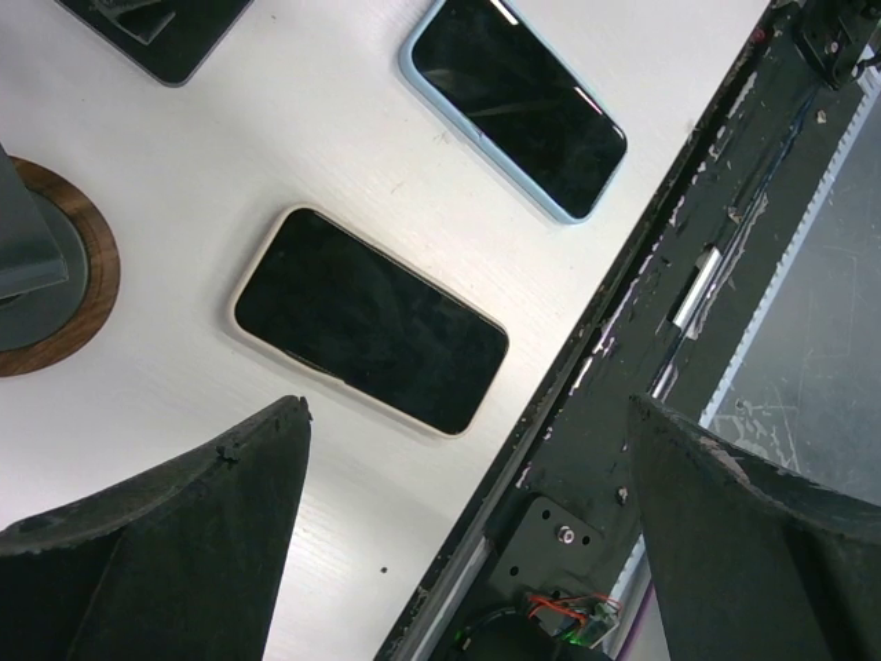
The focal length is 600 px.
Say whether the arm needs to shift left or right to align with the phone at (486, 72).
Answer:
Right
I need to center on the light-blue case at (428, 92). Shift left or right?
Answer:
Left
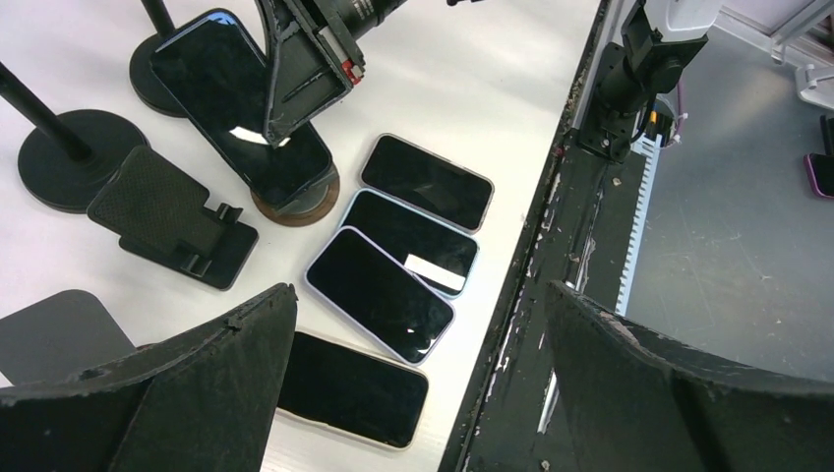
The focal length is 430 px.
Say whether the arm needs to shift left or right to align with the dark phone at (348, 390).
Answer:
Left
I need to center on the phone stand at (195, 240). Shift left or right?
Answer:
Left
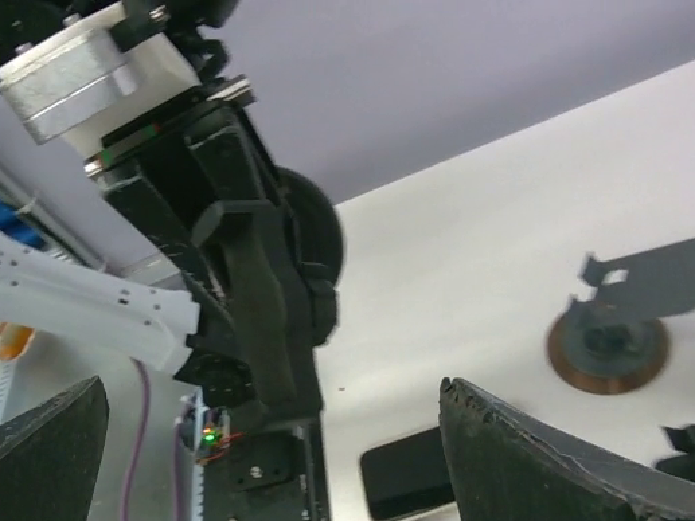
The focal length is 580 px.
Say whether the arm needs to shift left or right to align with the phone stand at (606, 343).
Answer:
Right
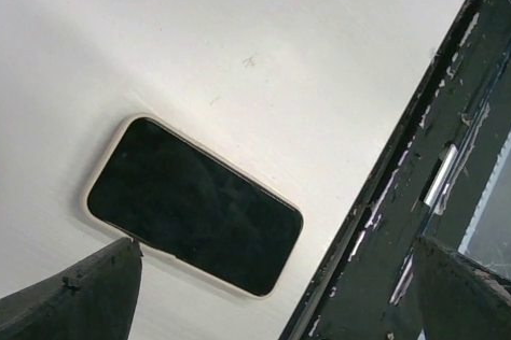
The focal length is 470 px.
Say whether the arm needs to shift left or right to align with the phone at (167, 194).
Answer:
Left
